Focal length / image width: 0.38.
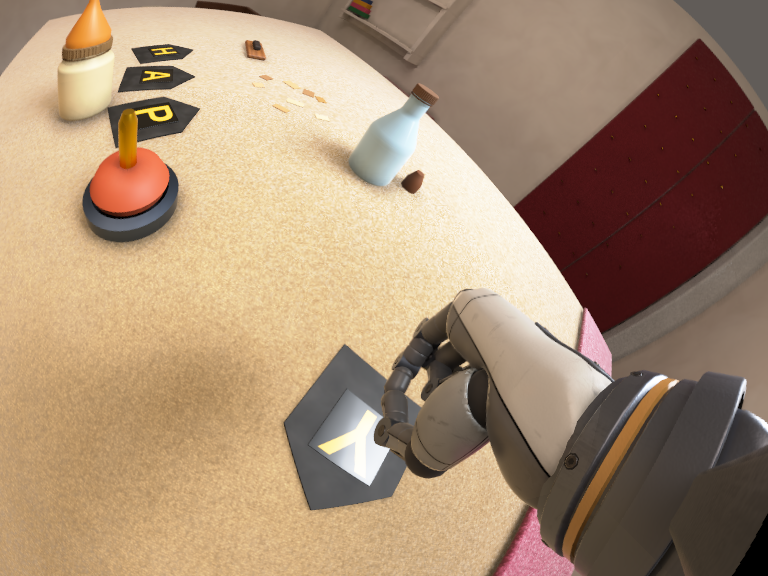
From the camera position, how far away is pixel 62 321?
0.464ft

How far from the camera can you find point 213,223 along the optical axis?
0.28m

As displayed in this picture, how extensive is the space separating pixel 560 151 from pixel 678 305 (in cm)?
135.3

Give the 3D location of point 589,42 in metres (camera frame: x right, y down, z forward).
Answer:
(1.428, -1.706, 1.128)

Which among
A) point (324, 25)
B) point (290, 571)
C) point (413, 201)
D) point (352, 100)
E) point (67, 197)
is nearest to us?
point (290, 571)

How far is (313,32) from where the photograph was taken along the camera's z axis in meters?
1.02

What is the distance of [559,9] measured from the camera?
1.12 m

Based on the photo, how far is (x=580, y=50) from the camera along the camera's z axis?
3.944 ft

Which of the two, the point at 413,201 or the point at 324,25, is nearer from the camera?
the point at 413,201

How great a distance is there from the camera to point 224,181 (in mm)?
321

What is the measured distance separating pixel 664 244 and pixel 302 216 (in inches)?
86.15

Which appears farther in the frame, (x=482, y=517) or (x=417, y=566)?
(x=482, y=517)

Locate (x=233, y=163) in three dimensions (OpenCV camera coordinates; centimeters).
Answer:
(-21.1, -17.4, 34.4)

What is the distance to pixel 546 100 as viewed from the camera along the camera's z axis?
5.047ft

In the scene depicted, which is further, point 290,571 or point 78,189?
point 78,189

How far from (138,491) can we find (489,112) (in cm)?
248.8

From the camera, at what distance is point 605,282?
1.65m

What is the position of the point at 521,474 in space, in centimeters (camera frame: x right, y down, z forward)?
(3.7, 5.0, 6.1)

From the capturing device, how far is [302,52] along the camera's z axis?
749mm

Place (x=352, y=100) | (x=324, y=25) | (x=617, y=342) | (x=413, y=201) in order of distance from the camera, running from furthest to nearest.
(x=324, y=25), (x=617, y=342), (x=352, y=100), (x=413, y=201)

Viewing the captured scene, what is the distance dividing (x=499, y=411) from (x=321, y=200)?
15.18 inches

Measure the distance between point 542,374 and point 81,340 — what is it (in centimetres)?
31.5

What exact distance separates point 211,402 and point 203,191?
24.7cm
